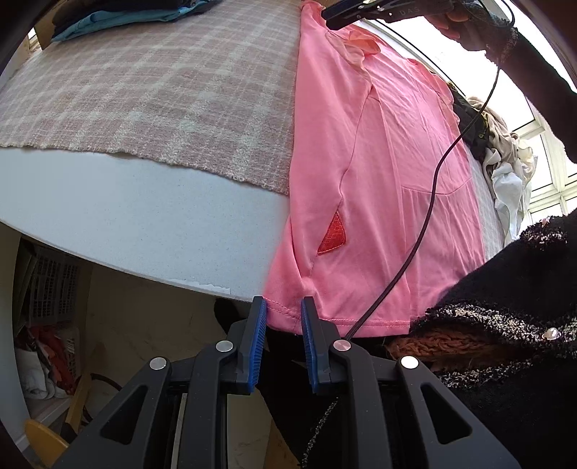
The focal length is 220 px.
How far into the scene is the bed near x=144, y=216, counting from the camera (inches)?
4.5
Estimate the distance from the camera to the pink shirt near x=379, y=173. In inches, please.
7.3
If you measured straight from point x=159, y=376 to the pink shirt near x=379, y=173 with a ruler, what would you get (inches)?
8.4
